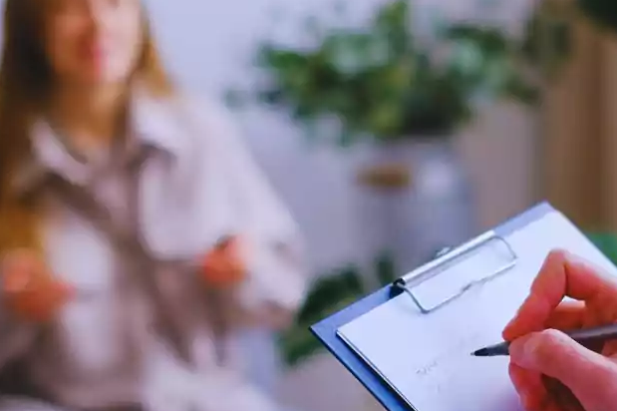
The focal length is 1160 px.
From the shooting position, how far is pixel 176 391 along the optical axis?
163 cm

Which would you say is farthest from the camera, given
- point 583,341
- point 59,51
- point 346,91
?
point 346,91

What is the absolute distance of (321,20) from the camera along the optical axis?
7.50 ft

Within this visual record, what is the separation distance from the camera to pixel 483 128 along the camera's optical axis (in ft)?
8.28

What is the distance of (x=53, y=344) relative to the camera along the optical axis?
1.62 m

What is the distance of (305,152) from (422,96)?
412mm

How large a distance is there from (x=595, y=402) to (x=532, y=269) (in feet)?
0.39

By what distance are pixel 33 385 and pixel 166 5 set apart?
814 mm

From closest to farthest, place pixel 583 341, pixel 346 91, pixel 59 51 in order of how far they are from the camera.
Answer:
pixel 583 341 < pixel 59 51 < pixel 346 91

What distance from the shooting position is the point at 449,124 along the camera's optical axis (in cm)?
205

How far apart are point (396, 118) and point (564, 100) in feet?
2.24

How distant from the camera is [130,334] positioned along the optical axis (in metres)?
1.64

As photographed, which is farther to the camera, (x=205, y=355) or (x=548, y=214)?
(x=205, y=355)

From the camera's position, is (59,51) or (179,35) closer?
(59,51)

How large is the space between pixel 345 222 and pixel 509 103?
0.46m

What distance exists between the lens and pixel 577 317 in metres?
0.74

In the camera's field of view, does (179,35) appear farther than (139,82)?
Yes

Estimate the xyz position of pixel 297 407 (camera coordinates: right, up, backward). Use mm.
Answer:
(-22, -416, -2398)

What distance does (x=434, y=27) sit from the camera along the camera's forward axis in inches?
82.7

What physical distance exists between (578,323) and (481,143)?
1.82 meters

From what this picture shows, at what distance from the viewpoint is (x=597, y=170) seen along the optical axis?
8.19 feet

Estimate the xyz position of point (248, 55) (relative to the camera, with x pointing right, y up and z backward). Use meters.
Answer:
(-0.11, 0.28, -2.23)

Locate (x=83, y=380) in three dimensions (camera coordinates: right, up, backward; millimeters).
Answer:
(-307, -240, -1625)
